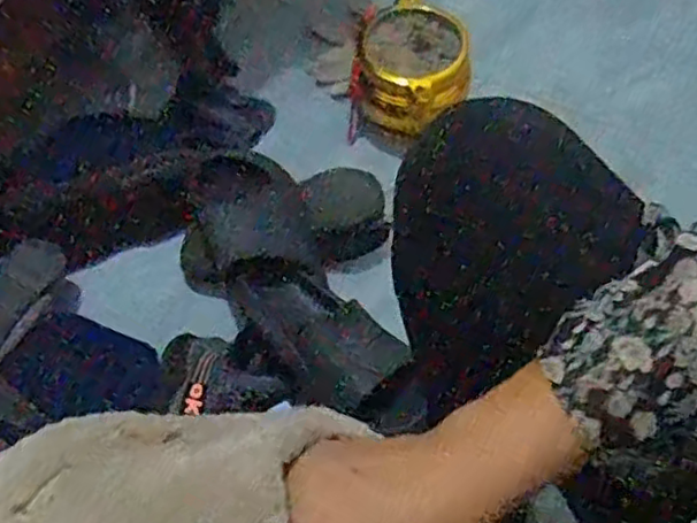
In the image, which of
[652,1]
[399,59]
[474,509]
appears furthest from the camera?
[652,1]

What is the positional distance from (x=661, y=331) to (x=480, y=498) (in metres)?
0.105

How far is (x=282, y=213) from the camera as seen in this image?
82.4cm

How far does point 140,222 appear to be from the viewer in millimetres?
855

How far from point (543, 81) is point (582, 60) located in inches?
2.43

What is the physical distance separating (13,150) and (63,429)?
507 mm

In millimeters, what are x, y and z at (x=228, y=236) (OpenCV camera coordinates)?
(-134, -27, 846)

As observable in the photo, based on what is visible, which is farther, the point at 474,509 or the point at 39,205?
the point at 39,205

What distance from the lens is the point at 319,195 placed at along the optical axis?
816mm

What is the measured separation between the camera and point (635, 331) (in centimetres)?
31.8

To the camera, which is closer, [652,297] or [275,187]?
[652,297]

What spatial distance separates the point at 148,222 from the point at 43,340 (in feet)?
0.574

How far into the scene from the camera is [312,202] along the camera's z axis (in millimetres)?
817

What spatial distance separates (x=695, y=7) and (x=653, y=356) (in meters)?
0.934

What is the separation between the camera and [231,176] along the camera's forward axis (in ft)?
2.730

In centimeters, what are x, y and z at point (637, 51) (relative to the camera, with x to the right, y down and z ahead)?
(40.8, -29.5, 106.6)

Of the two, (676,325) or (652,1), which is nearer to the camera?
(676,325)

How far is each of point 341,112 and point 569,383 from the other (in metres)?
0.736

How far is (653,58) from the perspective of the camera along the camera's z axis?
1.058 metres

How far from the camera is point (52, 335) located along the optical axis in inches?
30.32

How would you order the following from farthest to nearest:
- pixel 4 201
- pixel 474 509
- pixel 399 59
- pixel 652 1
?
1. pixel 652 1
2. pixel 399 59
3. pixel 4 201
4. pixel 474 509

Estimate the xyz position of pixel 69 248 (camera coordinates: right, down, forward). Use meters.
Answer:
(-0.304, -0.012, 0.833)

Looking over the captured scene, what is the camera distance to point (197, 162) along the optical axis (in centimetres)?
85.0
